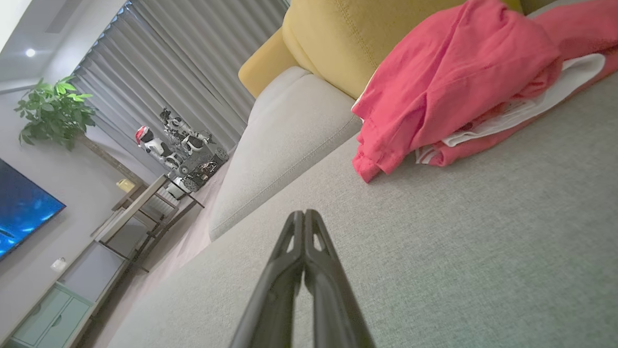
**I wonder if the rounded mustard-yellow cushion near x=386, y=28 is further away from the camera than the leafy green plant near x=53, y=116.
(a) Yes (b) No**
(b)

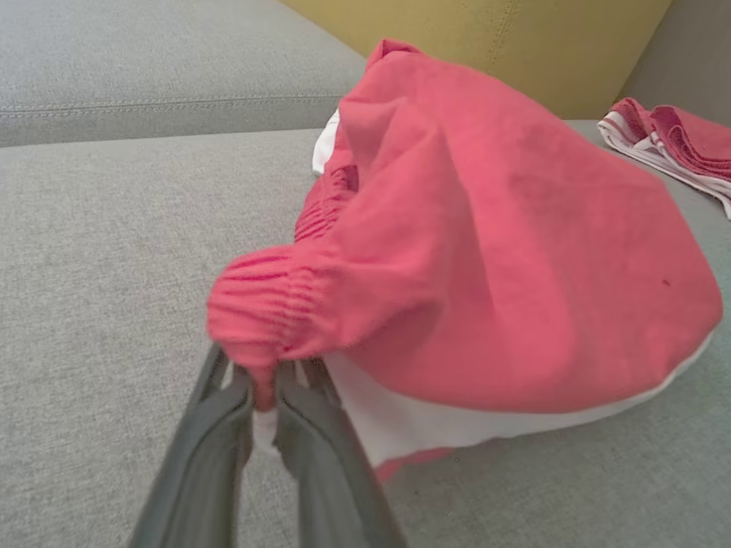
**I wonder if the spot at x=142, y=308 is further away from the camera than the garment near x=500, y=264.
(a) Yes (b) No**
(a)

